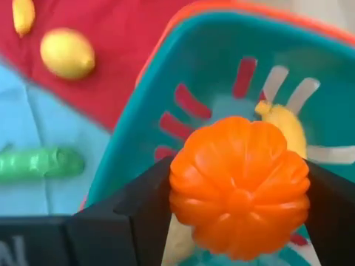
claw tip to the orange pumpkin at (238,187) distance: 2.6 centimetres
